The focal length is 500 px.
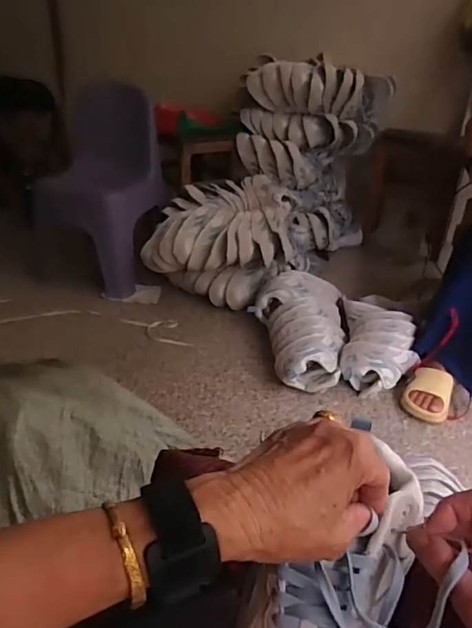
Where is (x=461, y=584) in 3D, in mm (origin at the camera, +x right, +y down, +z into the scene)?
(133, 160, 293)

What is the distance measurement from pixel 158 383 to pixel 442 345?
68.9 cm

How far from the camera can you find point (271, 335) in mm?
1327

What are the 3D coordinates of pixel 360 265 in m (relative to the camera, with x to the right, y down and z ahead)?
(0.455, -0.178, 1.820)

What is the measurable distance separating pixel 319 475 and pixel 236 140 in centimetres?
161.8

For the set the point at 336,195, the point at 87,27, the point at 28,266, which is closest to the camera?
the point at 28,266

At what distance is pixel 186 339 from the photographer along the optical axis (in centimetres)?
140.3

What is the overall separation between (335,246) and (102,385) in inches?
50.73

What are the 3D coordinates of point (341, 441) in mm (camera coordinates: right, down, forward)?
(63, 76, 296)

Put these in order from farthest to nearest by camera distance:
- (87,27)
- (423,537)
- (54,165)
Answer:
(87,27)
(54,165)
(423,537)

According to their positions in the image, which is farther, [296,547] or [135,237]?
[135,237]

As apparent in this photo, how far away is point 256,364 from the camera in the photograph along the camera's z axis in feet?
4.251

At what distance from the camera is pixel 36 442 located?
0.688 meters

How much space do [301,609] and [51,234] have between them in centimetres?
153.4

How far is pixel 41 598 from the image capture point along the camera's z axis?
218 millimetres

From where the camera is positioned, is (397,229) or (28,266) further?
(397,229)

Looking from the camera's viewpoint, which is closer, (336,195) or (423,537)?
(423,537)

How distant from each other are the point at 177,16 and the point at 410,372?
2213 mm

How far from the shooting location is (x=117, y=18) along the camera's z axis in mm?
2434

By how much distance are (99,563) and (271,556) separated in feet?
0.294

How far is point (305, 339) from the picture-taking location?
3.849ft

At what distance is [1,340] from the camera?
138.5 centimetres

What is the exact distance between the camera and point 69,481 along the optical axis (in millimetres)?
721
